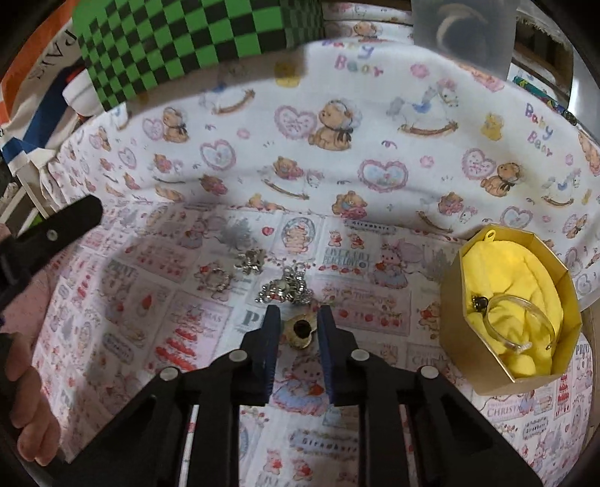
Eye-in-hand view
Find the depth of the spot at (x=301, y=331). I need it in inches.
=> 5.5
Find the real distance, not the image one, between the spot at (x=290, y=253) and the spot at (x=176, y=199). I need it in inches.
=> 6.4
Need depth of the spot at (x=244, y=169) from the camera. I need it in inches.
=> 7.1
